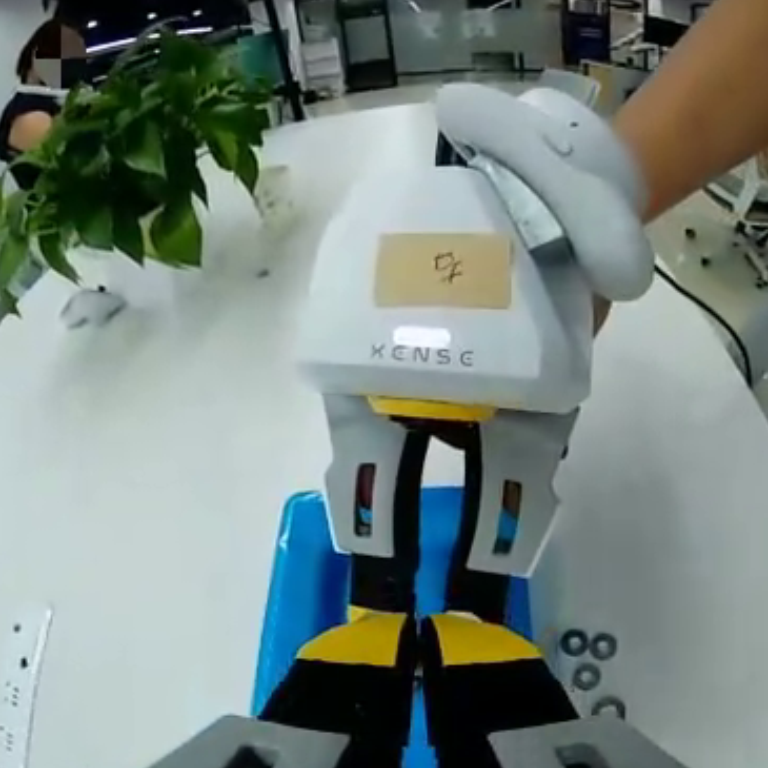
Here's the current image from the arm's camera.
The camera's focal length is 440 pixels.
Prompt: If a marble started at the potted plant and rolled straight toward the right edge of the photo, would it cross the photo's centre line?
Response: yes

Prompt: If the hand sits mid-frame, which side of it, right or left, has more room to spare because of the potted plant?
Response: right

